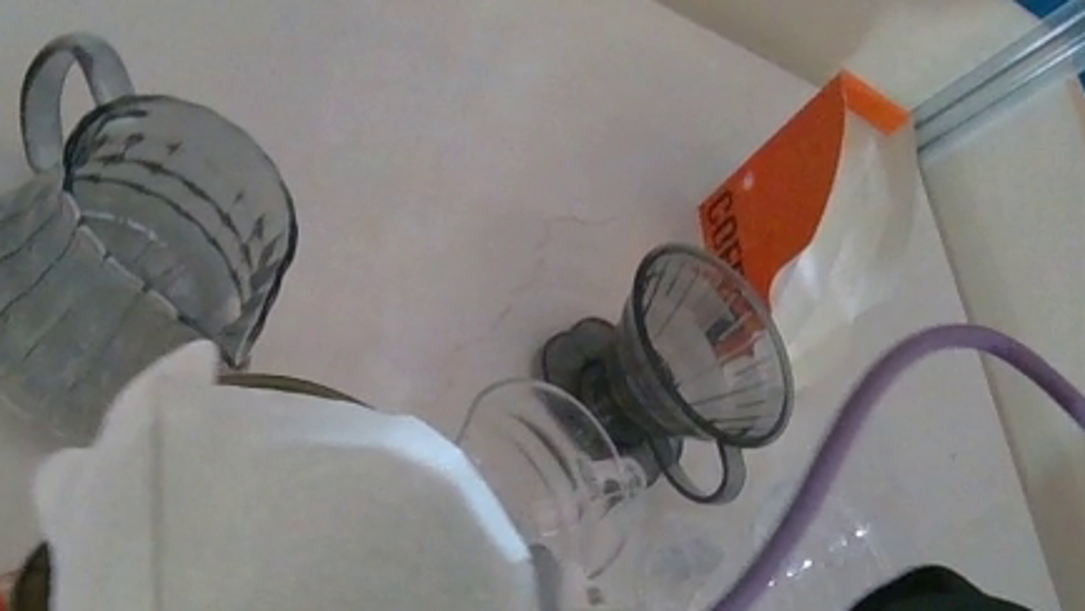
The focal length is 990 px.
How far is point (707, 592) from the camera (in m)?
0.523
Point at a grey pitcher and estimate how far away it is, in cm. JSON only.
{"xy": [151, 231], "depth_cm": 37.1}
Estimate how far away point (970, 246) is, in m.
0.882
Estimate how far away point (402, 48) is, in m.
0.541
